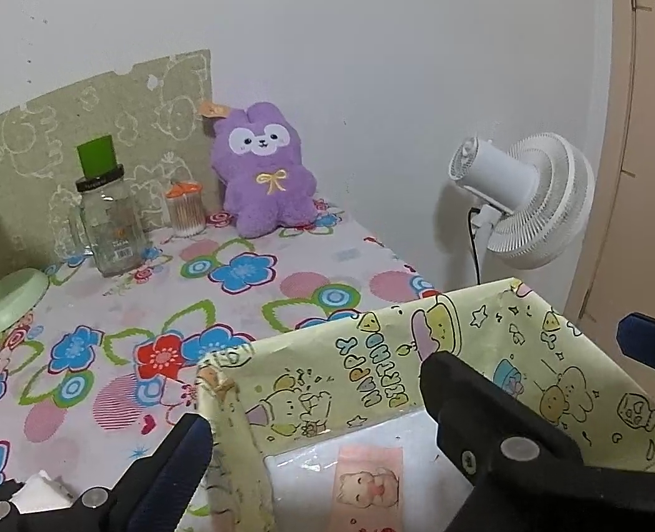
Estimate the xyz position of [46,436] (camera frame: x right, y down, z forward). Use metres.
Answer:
(-0.250, 0.137, 0.245)

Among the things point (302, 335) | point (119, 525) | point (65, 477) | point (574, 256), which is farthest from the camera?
point (574, 256)

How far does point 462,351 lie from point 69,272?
0.576 meters

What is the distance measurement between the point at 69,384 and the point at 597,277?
1.339 meters

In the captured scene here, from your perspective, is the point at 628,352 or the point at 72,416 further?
the point at 72,416

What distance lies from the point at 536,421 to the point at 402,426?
18.2 centimetres

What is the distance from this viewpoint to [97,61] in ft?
1.515

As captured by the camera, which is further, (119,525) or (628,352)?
(628,352)

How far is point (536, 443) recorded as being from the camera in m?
0.056

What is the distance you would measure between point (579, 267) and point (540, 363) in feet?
3.780

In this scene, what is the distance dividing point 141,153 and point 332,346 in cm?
53.0

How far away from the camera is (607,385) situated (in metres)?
0.149

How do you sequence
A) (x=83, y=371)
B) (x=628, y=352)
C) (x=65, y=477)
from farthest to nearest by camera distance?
1. (x=83, y=371)
2. (x=65, y=477)
3. (x=628, y=352)

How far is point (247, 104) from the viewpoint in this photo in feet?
1.953

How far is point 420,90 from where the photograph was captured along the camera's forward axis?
2.276ft

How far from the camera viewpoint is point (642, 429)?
0.125m

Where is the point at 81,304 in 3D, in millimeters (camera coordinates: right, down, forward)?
(-322, 40, 426)

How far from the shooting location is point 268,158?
53.0 centimetres

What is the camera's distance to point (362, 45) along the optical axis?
24.16 inches

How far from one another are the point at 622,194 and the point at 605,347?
52.1 cm

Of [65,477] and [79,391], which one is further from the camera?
[79,391]

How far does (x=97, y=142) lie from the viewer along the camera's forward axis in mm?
416

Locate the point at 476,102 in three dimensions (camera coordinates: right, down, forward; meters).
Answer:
(0.317, -0.368, 0.750)
